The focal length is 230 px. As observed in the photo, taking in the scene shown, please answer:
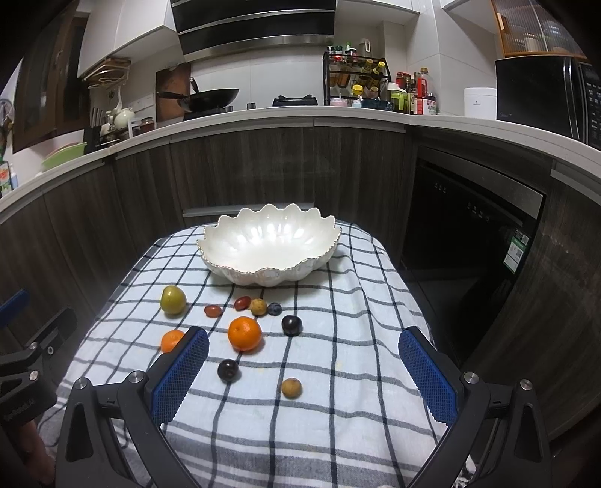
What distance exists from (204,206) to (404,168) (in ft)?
2.778

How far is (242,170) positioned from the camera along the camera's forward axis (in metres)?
0.836

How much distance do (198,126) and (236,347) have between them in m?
0.812

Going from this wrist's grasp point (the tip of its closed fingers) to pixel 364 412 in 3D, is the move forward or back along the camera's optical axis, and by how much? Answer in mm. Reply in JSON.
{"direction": "forward", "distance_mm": 67}

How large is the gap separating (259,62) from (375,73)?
669 millimetres

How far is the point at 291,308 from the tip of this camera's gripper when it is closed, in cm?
23.6

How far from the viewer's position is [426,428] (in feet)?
0.544

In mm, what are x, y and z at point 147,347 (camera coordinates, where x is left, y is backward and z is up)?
(239, -274, -135)

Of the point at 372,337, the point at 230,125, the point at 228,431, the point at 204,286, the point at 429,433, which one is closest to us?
the point at 429,433

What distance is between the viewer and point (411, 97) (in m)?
0.776

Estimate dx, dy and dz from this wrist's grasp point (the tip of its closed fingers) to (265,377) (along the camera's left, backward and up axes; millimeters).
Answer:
(48, -124, -108)

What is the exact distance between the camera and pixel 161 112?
42.29 inches

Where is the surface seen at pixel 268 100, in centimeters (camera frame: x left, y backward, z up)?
(20.9, -112.3, 93.2)

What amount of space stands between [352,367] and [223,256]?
338 millimetres

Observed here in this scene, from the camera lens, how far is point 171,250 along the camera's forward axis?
1.708 ft

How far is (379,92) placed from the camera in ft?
2.948

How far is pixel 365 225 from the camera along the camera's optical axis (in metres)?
0.959

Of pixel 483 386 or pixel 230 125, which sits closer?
pixel 483 386

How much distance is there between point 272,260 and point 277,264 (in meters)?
0.018

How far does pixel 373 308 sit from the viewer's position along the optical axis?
0.337 metres

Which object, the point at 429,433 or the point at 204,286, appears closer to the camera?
the point at 429,433

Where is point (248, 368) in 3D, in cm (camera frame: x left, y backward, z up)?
(7.0, -26.4, -13.8)

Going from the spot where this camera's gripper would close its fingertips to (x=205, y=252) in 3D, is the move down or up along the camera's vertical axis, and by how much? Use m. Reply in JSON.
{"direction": "up", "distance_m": 0.050}

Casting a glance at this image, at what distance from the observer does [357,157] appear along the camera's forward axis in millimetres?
804

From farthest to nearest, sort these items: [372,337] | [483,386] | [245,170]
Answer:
[245,170], [372,337], [483,386]

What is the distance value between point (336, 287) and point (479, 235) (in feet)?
1.305
